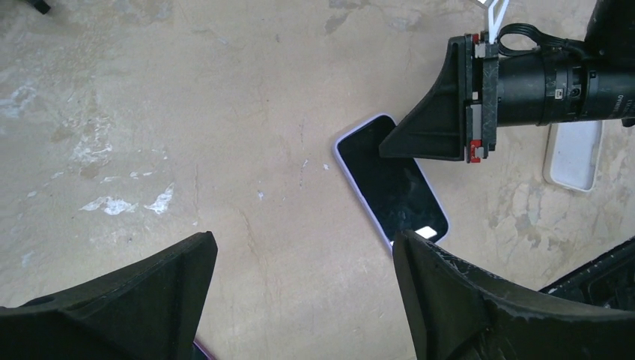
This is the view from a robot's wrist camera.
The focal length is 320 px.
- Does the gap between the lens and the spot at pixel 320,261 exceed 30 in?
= nope
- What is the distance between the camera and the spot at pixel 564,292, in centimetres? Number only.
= 40.2
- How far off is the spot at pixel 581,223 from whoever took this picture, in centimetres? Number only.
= 42.1
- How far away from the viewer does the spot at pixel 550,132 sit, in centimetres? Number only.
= 41.1
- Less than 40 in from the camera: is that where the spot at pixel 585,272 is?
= yep
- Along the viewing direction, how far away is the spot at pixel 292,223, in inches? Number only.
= 12.4
